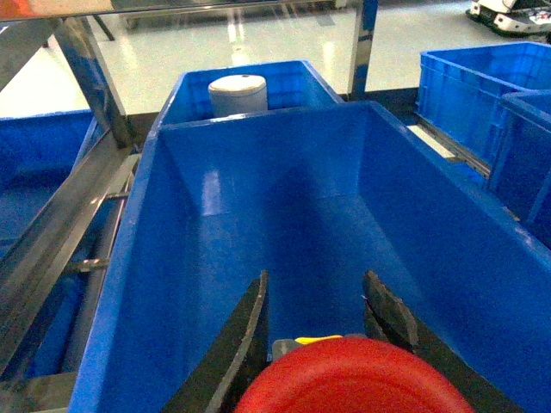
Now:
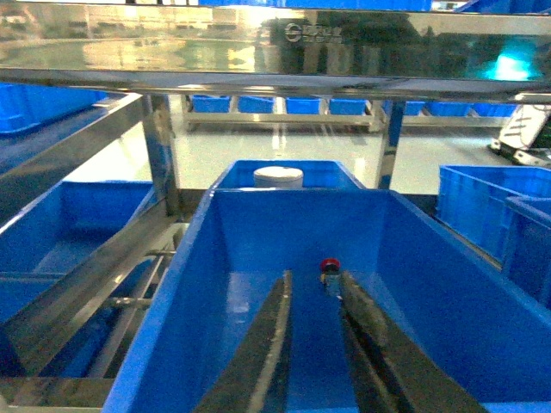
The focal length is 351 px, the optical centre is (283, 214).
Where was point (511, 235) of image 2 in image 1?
[504, 136]
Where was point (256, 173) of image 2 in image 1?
[211, 88]
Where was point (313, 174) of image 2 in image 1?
[278, 79]
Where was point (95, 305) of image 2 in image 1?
[54, 276]
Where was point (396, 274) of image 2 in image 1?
[381, 200]
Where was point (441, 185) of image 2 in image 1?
[422, 76]
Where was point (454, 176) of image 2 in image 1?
[437, 66]
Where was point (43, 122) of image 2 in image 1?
out of view
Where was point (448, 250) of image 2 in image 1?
[443, 183]
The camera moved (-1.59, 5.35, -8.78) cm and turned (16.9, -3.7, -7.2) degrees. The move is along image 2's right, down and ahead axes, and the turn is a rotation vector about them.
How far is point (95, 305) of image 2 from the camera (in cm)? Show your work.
In image 1: (54, 276)
Lens distortion: small
With the camera's turn undone = (54, 276) rotated by (-16.9, 3.7, 7.2) degrees = (54, 356)
Shift in y = 356 - 305 = 51 px
Pixels from centre = 356 - 214 = 142 px
Depth = (focal length * move down - pixels from centre * move ahead) / shift = (351 * 5.35 - 142 * (-8.78)) / 51 = (1877.85 - (-1246.76)) / 51 = 3124.61 / 51 = 61.3 cm
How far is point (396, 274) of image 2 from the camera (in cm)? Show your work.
In image 1: (381, 200)
Lens distortion: small
With the camera's turn undone = (381, 200) rotated by (-16.9, 3.7, 7.2) degrees = (405, 321)
Shift in y = 321 - 274 = 47 px
Pixels from centre = 321 - 214 = 107 px
Depth = (focal length * move down - pixels from centre * move ahead) / shift = (351 * 5.35 - 107 * (-8.78)) / 47 = (1877.85 - (-939.46)) / 47 = 2817.31 / 47 = 59.9 cm
